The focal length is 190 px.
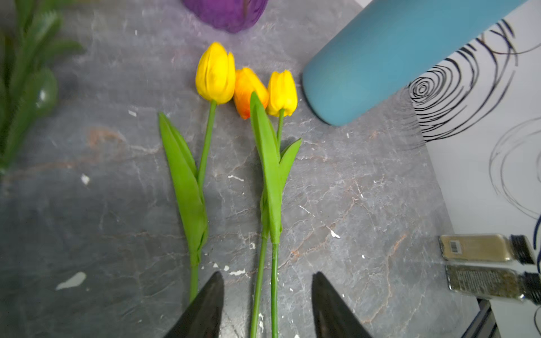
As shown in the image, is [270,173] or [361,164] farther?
[361,164]

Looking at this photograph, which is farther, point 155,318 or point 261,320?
point 261,320

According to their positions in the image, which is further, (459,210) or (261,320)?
(459,210)

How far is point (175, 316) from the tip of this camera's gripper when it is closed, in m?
0.079

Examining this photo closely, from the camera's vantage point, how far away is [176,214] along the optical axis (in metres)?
0.140

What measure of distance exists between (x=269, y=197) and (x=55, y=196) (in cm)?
13.4

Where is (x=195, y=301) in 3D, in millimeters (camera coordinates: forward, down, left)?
(73, 47, 28)

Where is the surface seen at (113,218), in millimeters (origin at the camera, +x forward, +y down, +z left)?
(121, 29, 100)

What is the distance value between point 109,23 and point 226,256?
198 millimetres

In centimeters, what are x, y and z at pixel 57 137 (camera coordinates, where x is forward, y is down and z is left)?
(11.7, -2.0, 13.1)

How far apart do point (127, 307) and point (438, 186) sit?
0.602 metres

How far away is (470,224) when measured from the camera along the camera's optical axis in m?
0.454

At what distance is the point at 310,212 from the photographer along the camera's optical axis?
0.699 ft

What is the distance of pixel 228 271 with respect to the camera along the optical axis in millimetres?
150

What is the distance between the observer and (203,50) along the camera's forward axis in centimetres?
19.2

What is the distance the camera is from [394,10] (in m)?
0.168

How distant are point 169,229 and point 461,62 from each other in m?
0.729

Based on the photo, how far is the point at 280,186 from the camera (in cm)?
16.7

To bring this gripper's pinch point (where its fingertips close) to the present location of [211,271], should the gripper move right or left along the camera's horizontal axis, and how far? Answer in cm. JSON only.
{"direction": "left", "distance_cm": 4.3}

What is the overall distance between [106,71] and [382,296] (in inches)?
14.13

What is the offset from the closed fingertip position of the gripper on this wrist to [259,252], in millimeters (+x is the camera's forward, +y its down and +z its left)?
(73, 18, 8)

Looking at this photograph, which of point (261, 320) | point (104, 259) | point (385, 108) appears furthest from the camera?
point (385, 108)

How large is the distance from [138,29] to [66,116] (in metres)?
0.091

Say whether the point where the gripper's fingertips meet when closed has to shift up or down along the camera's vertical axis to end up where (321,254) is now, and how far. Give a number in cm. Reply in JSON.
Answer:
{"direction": "down", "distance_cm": 3.4}

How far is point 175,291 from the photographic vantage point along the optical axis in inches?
5.05

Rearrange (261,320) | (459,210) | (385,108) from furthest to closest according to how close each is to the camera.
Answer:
(459,210) > (385,108) > (261,320)

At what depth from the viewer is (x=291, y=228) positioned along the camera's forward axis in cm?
19.4
